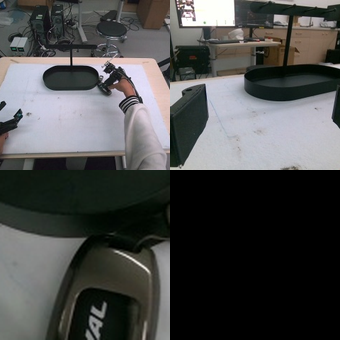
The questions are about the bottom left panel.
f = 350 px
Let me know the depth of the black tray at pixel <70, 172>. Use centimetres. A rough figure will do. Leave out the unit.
17

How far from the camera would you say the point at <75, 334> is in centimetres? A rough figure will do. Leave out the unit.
14

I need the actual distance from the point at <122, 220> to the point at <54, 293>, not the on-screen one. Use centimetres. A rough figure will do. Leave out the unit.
4

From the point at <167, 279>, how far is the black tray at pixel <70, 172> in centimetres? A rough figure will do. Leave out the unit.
7

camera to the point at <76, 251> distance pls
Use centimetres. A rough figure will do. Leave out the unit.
15

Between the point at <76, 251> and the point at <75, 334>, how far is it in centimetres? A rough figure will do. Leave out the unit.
3

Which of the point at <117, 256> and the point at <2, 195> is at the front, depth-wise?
point at <117, 256>

